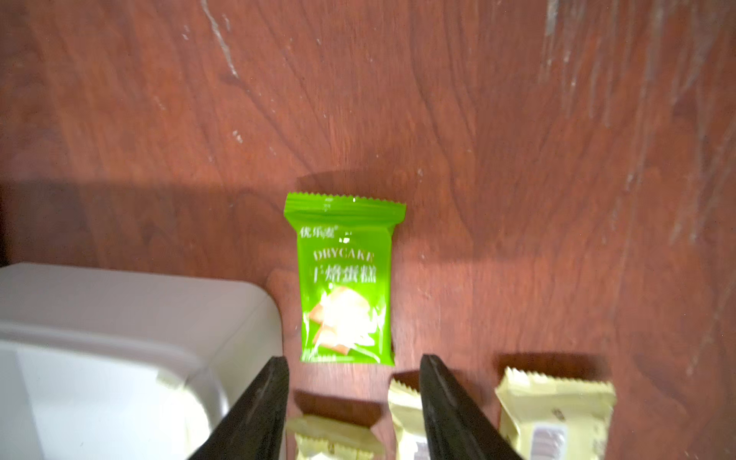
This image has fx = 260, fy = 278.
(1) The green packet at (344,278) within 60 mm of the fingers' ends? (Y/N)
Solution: Y
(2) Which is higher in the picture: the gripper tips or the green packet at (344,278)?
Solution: the green packet at (344,278)
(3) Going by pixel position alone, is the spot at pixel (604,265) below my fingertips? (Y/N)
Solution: N
